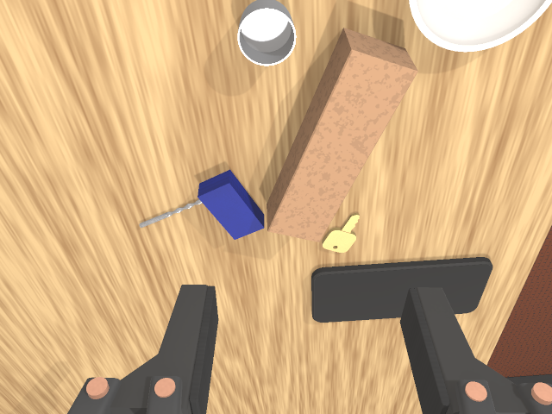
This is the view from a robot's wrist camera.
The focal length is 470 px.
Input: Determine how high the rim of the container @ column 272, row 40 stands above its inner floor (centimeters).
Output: 1.4
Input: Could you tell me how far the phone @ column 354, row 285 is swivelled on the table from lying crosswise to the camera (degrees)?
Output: 3
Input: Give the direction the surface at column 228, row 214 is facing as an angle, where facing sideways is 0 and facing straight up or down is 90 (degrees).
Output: 90
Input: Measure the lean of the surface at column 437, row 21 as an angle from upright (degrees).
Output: 54
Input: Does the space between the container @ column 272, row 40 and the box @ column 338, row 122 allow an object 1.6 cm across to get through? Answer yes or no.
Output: Yes.
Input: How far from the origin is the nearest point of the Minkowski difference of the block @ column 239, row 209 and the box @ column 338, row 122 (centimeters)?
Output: 0.7
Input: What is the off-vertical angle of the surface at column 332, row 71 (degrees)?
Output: 0
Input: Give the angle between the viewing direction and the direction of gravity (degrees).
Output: 43
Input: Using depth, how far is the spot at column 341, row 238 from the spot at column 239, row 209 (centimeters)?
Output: 9.5
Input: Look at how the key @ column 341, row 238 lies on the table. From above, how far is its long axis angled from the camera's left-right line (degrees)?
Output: 68
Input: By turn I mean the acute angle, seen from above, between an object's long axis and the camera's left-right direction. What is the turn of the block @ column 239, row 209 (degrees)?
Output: 62
